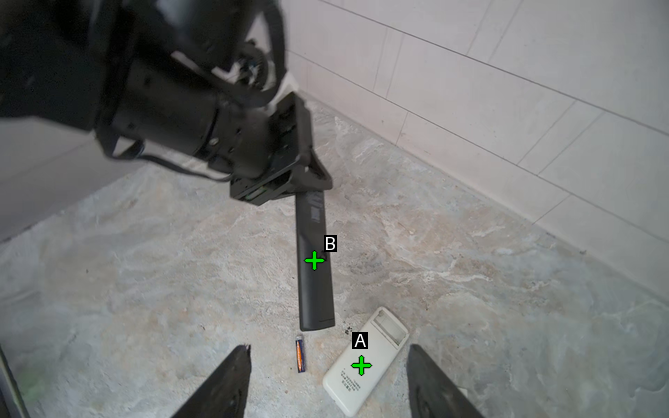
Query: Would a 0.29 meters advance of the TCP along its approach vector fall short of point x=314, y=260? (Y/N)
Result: N
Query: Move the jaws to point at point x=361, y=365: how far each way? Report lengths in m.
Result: Move the gripper 0.055 meters right and 0.209 meters down.
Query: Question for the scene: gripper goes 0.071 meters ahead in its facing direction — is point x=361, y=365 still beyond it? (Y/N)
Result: Y
